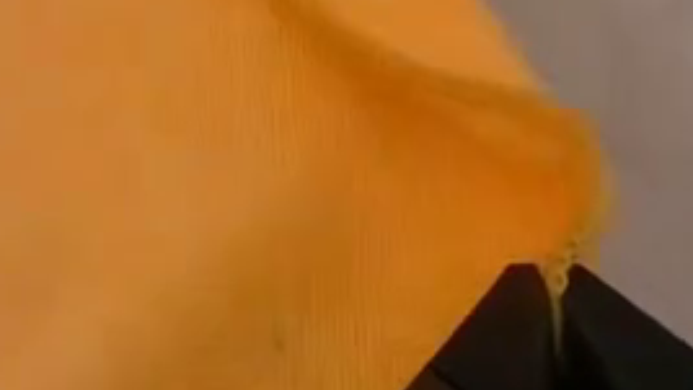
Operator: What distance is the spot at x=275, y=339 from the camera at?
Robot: Around 0.142 metres.
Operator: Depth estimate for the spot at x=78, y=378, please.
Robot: I'd say 0.139 metres.
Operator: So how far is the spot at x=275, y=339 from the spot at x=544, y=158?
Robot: Roughly 0.059 metres in a straight line.
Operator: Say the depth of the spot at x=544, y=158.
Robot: 0.156 metres from the camera.
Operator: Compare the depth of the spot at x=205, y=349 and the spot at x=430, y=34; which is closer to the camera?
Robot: It's the spot at x=205, y=349.
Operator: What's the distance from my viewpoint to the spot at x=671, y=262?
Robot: 0.153 metres, roughly.
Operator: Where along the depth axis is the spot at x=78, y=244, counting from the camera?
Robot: The spot at x=78, y=244 sits about 0.148 metres away.
